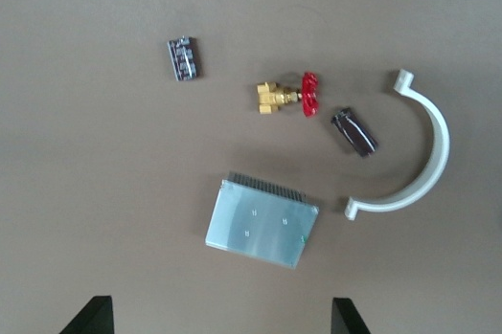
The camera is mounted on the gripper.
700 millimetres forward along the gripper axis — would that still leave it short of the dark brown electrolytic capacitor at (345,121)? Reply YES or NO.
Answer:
NO.
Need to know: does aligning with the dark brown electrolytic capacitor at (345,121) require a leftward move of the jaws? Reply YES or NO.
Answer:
NO.
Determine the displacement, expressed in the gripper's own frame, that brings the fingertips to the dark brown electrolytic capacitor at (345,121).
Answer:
131 millimetres to the right, 105 millimetres up, 297 millimetres forward.
